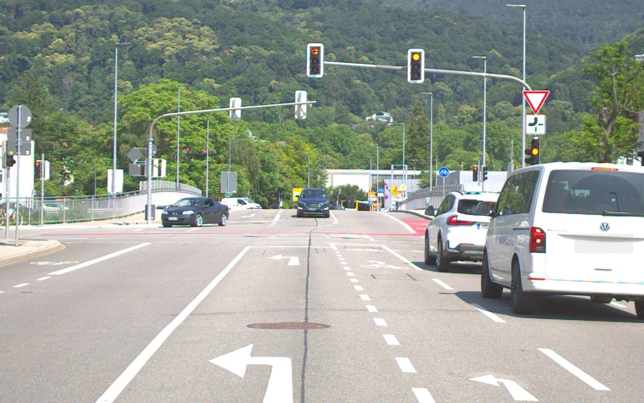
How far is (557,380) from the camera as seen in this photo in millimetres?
11861

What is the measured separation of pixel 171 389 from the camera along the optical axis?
1091 centimetres

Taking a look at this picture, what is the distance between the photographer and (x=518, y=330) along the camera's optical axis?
16101 mm

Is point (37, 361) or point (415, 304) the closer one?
point (37, 361)

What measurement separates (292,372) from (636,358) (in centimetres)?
374

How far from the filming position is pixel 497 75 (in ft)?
150

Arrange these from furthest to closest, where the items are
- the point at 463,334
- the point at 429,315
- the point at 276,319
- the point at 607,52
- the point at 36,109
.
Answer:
the point at 607,52 > the point at 36,109 > the point at 429,315 > the point at 276,319 > the point at 463,334

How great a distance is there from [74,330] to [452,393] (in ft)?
19.2

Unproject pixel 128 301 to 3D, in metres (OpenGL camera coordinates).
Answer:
(-2.53, -1.31, -19.15)

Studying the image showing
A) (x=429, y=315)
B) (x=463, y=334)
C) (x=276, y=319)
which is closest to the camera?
(x=463, y=334)

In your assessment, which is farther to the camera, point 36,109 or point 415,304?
point 36,109

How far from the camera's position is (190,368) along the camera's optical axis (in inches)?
479

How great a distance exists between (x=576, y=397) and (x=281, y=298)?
30.4 feet

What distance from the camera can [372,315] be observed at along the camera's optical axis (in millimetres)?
17368

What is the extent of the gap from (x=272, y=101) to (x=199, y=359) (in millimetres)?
56782

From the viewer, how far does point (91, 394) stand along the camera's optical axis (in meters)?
10.7

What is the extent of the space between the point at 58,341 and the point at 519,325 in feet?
17.9

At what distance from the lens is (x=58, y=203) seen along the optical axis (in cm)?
6855

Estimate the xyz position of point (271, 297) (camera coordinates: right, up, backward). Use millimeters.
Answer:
(-688, -1294, -19784)

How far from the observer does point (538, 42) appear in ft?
148

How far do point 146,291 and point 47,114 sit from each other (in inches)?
665

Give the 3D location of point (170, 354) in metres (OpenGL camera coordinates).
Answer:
(-1.36, -1.36, -13.15)

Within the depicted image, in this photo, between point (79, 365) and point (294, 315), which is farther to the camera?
point (294, 315)
